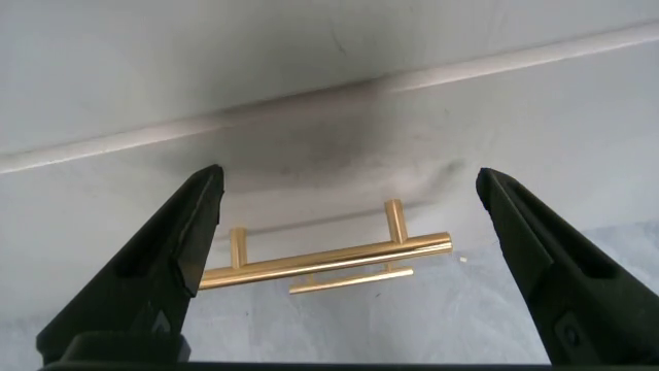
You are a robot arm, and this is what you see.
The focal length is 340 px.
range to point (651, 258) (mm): 524
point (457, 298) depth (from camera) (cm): 53
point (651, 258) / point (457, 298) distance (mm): 309
